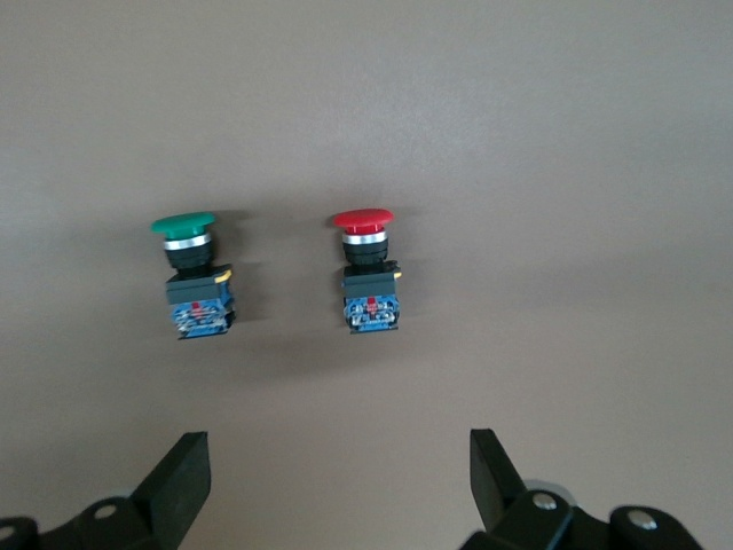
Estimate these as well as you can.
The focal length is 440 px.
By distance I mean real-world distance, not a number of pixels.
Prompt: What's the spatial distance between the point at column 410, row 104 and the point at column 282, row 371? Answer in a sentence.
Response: Between the point at column 410, row 104 and the point at column 282, row 371, the distance is 21.1 cm.

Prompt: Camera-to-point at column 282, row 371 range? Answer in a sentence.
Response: The z-distance from the camera to the point at column 282, row 371 is 33.3 cm.

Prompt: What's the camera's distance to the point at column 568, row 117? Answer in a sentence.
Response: The distance between the lens and the point at column 568, row 117 is 30.0 cm.

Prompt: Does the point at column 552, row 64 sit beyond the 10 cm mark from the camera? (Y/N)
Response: Y.

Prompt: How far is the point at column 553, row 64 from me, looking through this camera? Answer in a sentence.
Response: The camera depth at the point at column 553, row 64 is 29.1 cm.

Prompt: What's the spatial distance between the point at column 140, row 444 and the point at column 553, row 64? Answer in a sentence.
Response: The distance separating the point at column 140, row 444 and the point at column 553, row 64 is roughly 40.6 cm.

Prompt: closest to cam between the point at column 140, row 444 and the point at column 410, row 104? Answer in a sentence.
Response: Out of the point at column 140, row 444 and the point at column 410, row 104, closest to the camera is the point at column 410, row 104.

